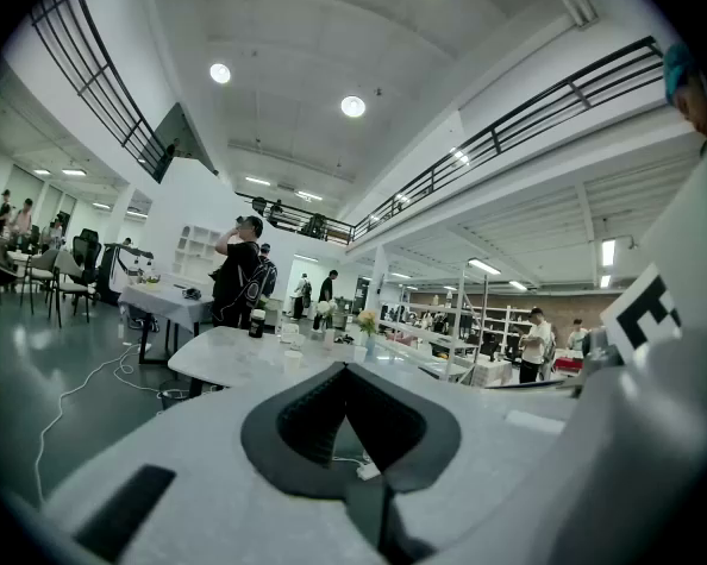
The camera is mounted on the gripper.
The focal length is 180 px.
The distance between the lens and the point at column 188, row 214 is two hundred ninety-eight centimetres.
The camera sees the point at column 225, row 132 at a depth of four hundred twenty-one centimetres.
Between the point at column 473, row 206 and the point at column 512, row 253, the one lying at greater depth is the point at column 512, row 253.
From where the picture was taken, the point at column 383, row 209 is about four hundred fifty-five centimetres away.
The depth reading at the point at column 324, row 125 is four hundred five centimetres.
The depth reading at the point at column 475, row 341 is two hundred fifteen centimetres.
